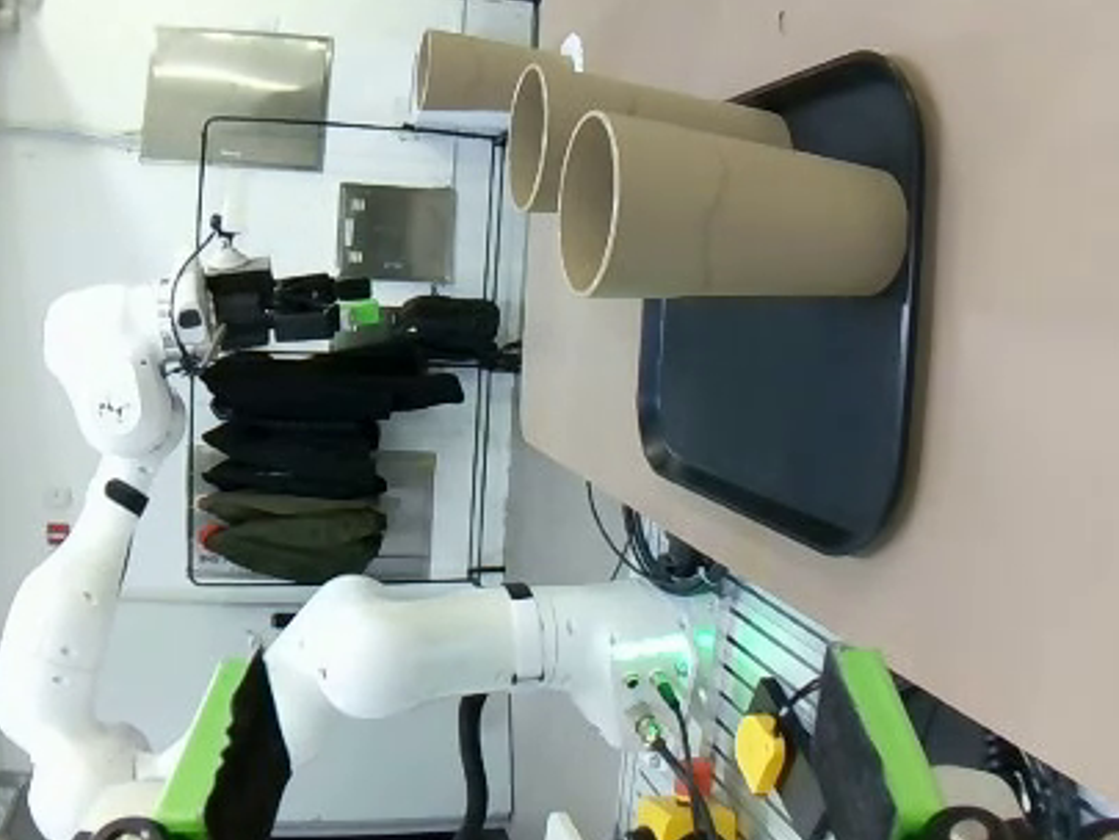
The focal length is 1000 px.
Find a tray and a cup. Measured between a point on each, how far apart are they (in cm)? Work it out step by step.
Tray: pixel (772, 399), depth ≈ 60.2 cm
Cup: pixel (672, 211), depth ≈ 41.9 cm
Gap across the image ≈ 11.9 cm
Depth gap = 60.2 - 41.9 = 18.3 cm
Straight-line distance = sqrt(gap across the image^2 + depth gap^2) = sqrt(11.9^2 + 18.3^2) = 21.8 cm
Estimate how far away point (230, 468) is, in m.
3.904
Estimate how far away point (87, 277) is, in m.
3.932
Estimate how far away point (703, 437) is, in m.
0.697
